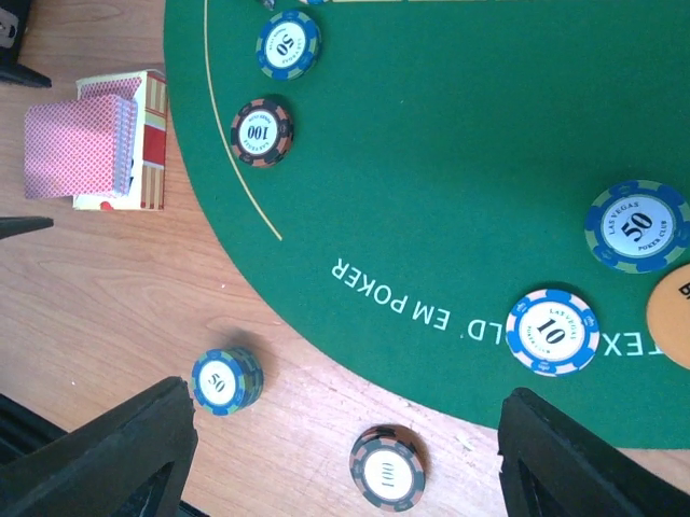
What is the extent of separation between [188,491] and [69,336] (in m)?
0.154

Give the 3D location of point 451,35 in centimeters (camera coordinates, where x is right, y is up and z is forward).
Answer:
(5.5, 11.7, 21.9)

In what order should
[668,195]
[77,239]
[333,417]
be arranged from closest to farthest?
[668,195] < [333,417] < [77,239]

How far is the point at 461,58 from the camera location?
0.713 feet

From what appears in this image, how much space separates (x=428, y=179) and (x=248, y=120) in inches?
4.51

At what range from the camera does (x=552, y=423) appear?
0.072m

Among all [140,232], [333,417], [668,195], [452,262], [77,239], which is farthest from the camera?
[77,239]

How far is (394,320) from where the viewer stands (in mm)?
232

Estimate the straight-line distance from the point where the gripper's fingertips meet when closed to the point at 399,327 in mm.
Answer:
139

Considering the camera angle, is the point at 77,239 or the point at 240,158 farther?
the point at 77,239

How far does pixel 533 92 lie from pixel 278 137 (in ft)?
0.452

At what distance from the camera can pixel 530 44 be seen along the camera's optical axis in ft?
0.673

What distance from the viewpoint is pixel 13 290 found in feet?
1.168

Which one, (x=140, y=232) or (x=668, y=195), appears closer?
(x=668, y=195)

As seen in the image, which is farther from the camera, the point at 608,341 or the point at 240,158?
the point at 240,158

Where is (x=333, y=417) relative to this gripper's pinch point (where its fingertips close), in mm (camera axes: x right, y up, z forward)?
(-8, -60, 153)

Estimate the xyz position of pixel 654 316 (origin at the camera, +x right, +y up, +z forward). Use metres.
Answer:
(0.137, -0.026, 0.185)

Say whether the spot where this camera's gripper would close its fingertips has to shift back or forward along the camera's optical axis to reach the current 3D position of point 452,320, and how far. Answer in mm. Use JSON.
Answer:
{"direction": "forward", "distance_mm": 125}

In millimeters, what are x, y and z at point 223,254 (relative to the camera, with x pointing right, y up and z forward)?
(-80, 2, 276)

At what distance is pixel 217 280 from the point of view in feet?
0.913

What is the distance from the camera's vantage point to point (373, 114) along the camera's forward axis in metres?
0.235

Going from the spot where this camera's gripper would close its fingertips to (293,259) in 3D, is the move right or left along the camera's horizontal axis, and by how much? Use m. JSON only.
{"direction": "left", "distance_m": 0.032}

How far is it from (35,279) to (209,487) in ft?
0.734

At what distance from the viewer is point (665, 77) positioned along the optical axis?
0.185 metres

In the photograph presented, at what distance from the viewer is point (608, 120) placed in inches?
7.62

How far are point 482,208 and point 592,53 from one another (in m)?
0.086

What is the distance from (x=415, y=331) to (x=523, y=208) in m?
0.084
